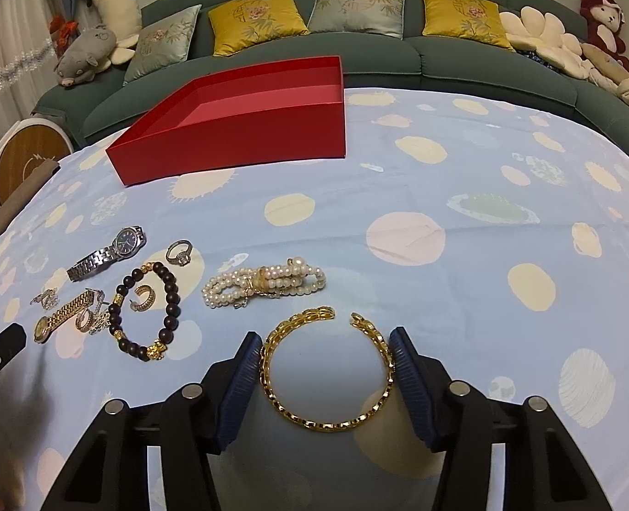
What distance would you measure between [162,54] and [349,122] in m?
1.294

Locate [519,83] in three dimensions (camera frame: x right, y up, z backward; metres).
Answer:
(0.690, 0.595, -0.635)

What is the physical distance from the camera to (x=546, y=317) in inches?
4.42

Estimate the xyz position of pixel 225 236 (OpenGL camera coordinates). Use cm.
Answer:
(-5.8, 1.3, -17.9)

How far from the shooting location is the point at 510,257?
14.1cm

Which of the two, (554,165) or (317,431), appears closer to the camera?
(317,431)

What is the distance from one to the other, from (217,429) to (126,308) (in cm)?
12.8

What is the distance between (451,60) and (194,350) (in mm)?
998

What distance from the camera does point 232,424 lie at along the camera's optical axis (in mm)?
73

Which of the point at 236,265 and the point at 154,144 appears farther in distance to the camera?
the point at 154,144

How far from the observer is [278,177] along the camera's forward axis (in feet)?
0.709

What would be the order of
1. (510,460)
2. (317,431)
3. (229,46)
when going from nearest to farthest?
(510,460), (317,431), (229,46)

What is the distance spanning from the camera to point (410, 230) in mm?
164

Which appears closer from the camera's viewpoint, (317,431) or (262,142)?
(317,431)

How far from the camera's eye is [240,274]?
0.148 m

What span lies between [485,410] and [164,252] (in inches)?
7.76

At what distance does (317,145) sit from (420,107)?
0.174 metres

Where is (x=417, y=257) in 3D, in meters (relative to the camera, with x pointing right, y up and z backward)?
(0.057, -0.001, -0.150)

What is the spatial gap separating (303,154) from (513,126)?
0.272 metres

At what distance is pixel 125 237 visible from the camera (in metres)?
0.183

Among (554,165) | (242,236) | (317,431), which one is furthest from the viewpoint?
(554,165)

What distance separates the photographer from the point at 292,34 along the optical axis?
3.024 feet

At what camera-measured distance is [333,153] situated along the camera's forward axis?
0.222 meters
